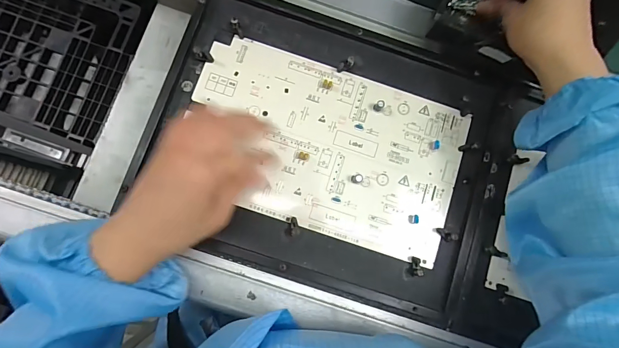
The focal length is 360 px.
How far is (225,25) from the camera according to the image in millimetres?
386

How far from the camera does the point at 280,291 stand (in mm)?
350

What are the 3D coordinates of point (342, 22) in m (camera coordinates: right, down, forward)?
(0.036, -0.164, 0.393)

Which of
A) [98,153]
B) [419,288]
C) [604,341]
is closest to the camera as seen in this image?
[604,341]

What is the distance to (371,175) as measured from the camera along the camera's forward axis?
0.38 metres

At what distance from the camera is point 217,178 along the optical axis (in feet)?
0.94

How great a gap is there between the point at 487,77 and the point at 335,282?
0.27 metres

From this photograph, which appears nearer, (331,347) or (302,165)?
(331,347)

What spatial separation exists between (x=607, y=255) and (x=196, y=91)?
14.98 inches

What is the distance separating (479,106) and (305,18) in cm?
21.4

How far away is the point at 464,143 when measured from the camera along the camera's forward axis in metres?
0.39

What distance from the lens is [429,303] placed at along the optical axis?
1.187 ft

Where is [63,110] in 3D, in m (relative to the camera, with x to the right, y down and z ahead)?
(-0.645, -0.165, 0.947)

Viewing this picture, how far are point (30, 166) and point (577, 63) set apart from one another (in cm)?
99.6

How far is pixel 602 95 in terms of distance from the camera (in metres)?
0.25

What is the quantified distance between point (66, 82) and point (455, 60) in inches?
38.37

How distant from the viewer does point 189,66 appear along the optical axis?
0.38 meters

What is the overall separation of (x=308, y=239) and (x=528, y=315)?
0.23 metres

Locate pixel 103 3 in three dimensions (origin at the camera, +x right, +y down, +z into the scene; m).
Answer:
(-0.538, -0.446, 0.942)

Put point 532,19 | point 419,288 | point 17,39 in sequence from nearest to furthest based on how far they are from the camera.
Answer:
1. point 532,19
2. point 419,288
3. point 17,39

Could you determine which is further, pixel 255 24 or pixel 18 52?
pixel 18 52

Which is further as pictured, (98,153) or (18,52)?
(18,52)

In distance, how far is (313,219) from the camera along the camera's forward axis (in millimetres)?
371
